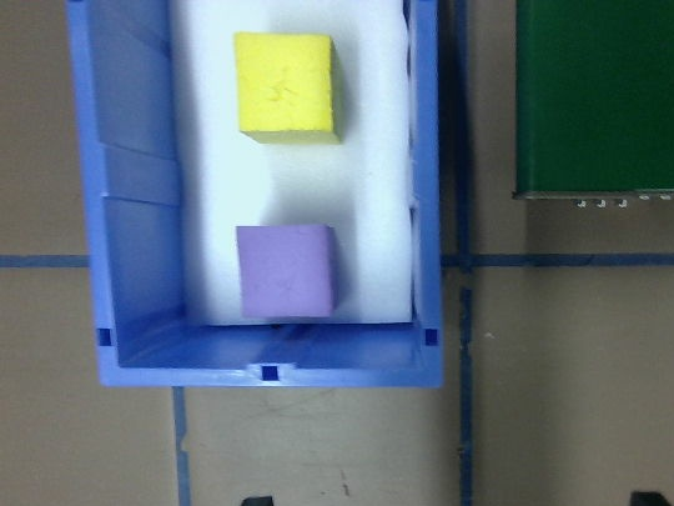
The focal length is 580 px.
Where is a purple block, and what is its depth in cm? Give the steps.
Location: (288, 270)
Opposite edges: (240, 274), (333, 274)
Apparent size = 333 - 240 = 93 px
Actual size ≈ 6.1 cm
Depth = focal length · actual size / apparent size = 580 · 6.1 / 93 = 38.0 cm
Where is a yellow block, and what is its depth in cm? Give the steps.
Location: (286, 84)
Opposite edges: (283, 33), (289, 142)
Apparent size = √((289 - 283)² + (142 - 33)²) = 109 px
Actual size ≈ 6.9 cm
Depth = focal length · actual size / apparent size = 580 · 6.9 / 109 = 36.7 cm
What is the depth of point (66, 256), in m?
0.47
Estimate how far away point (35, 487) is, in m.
0.49
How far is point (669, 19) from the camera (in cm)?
37.5
